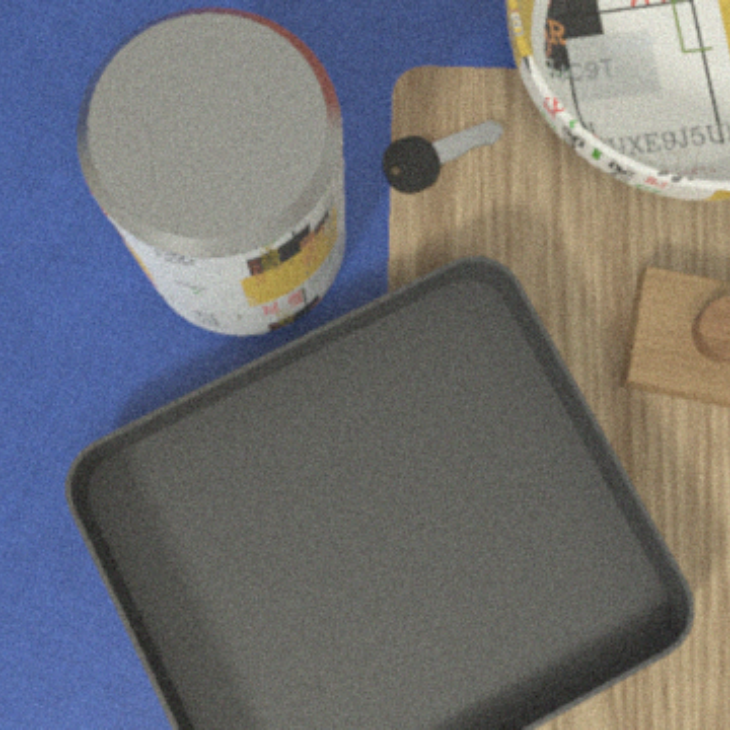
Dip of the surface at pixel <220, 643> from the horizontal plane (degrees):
0 degrees
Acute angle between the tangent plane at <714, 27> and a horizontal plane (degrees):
0 degrees
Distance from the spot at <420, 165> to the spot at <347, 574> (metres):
0.152m
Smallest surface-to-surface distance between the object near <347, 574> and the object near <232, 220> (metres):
0.011m
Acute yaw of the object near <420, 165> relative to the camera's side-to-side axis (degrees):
23 degrees
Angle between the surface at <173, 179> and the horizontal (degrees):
0 degrees
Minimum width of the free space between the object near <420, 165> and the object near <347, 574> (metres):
0.035m
